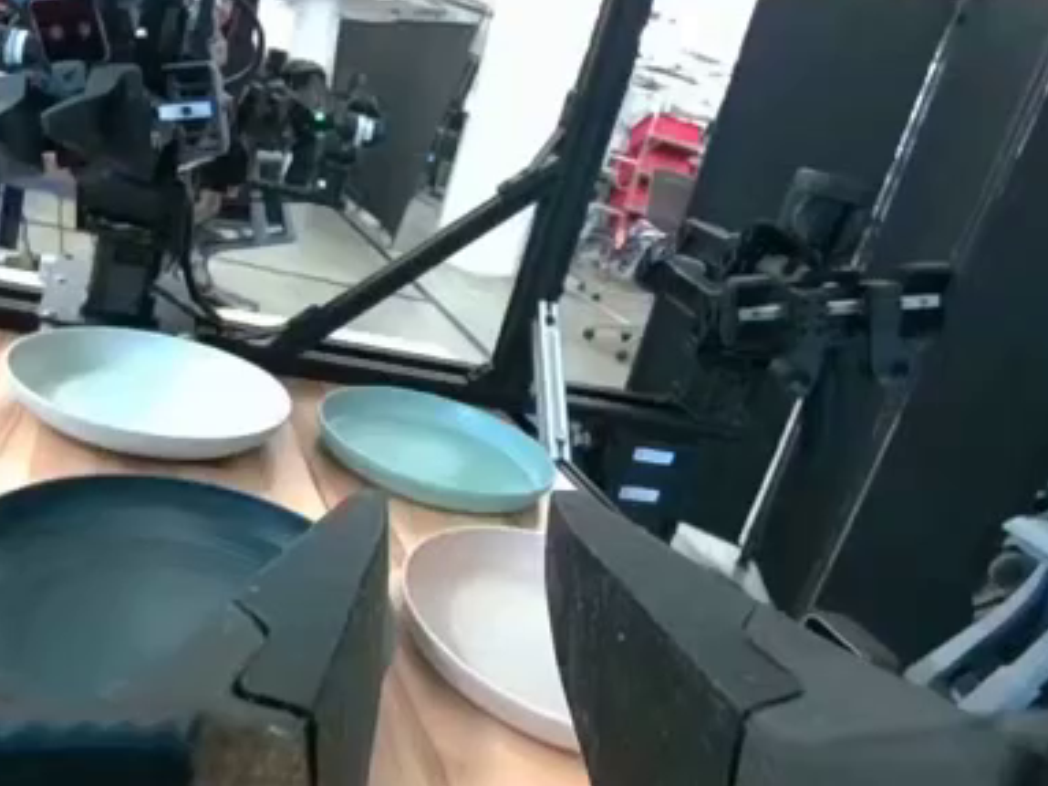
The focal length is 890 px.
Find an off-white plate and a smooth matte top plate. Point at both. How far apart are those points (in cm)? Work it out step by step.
Off-white plate: at (474, 573), depth ~ 52.4 cm
Smooth matte top plate: at (151, 395), depth ~ 65.2 cm
Offset across the image ~ 24.8 cm
Depth offset = 65.2 - 52.4 = 12.8 cm
Distance = sqrt(offset across the image**2 + depth offset**2) = sqrt(24.8**2 + 12.8**2) = 27.9 cm
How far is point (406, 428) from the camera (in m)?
0.728
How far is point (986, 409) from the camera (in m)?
1.835
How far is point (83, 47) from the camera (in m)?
0.559
